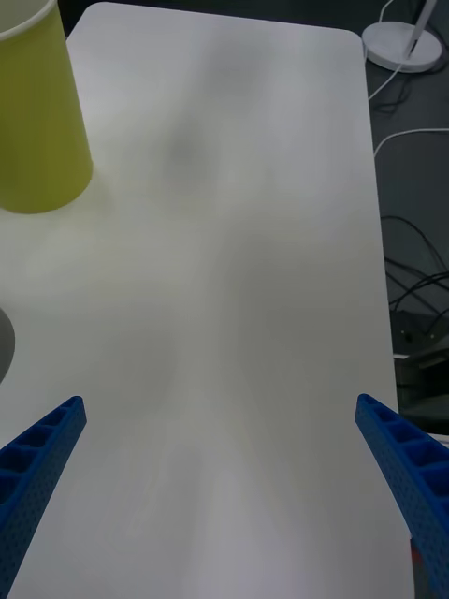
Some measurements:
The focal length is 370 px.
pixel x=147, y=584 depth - 0.32 meters
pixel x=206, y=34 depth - 0.77 meters
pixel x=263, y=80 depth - 0.70 meters
